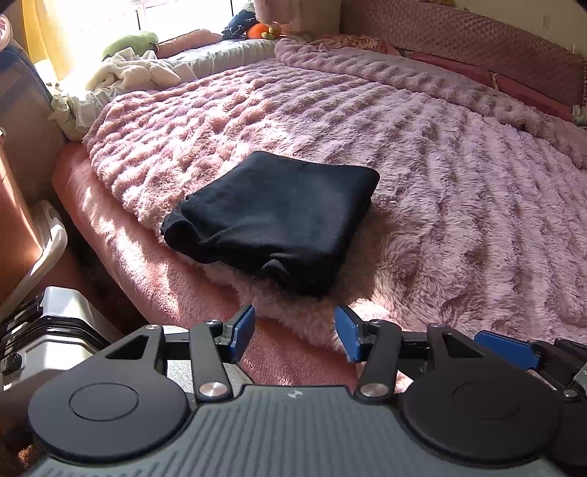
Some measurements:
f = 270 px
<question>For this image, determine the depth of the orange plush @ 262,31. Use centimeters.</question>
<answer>Approx. 128 centimeters</answer>
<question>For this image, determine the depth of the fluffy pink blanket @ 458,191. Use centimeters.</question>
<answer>Approx. 38 centimeters</answer>
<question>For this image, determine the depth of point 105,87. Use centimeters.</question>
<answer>Approx. 84 centimeters</answer>
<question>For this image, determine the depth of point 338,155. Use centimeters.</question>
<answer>Approx. 46 centimeters</answer>
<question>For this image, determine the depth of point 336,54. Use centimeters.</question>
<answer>Approx. 109 centimeters</answer>
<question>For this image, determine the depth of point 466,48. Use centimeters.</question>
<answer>Approx. 118 centimeters</answer>
